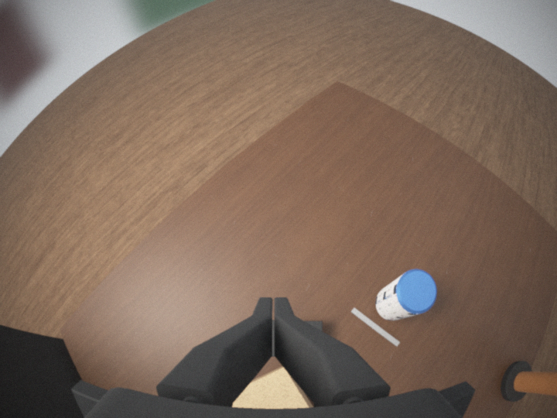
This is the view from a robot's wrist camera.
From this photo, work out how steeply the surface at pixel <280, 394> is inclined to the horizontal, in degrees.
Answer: Around 0 degrees
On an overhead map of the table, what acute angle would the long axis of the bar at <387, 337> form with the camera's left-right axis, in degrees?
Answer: Around 42 degrees
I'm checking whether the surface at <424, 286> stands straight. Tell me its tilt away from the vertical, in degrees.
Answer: Around 90 degrees
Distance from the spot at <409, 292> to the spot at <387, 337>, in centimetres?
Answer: Around 13 cm
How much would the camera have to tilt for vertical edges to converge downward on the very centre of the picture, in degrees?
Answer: Around 29 degrees
